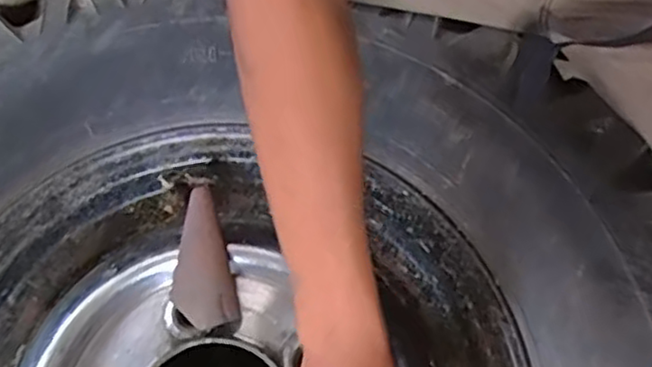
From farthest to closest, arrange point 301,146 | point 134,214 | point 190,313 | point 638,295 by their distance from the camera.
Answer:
point 134,214, point 190,313, point 638,295, point 301,146

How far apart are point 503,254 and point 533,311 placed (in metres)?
0.044

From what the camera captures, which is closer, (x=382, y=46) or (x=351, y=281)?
(x=351, y=281)

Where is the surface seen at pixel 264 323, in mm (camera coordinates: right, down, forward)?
(-47, 106, 520)

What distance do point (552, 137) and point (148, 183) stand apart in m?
0.316

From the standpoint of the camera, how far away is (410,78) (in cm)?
52.3

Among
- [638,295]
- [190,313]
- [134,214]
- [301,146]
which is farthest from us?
[134,214]

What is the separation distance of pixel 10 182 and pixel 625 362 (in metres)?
0.459

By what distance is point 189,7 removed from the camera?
54.7 centimetres

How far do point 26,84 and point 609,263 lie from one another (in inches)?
17.64

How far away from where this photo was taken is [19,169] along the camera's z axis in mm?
527

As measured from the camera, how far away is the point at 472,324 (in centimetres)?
49.5

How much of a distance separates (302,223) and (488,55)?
0.213m

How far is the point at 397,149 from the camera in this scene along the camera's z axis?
20.50 inches

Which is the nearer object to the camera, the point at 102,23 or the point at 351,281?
the point at 351,281

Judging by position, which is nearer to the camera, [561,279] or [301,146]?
[301,146]

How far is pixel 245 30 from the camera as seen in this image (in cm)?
39.3

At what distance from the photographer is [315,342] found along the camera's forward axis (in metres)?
0.446

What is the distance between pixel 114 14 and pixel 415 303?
13.14 inches

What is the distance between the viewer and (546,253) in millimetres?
475

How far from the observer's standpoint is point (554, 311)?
46.6 cm

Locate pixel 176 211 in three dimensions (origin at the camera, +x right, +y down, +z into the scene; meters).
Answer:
(-0.125, 0.024, 0.572)

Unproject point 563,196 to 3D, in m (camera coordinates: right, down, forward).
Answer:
(0.167, 0.009, 0.480)
